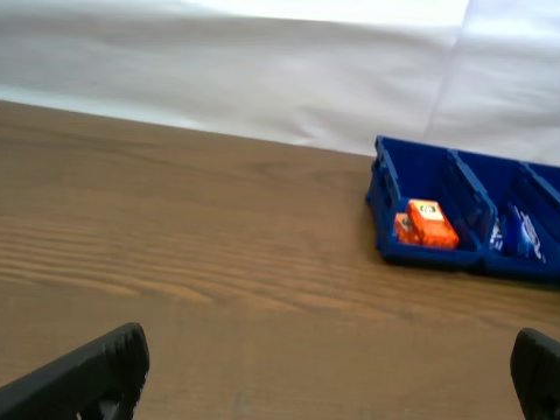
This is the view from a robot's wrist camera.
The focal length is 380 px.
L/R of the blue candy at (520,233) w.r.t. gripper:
right
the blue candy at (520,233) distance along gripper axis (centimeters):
29.5
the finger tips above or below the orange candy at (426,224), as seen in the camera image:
below
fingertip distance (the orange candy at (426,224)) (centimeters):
31.0
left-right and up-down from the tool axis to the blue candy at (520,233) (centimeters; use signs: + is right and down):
[19.6, 12.9]
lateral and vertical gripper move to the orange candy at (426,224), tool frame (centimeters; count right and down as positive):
[8.9, 11.1]
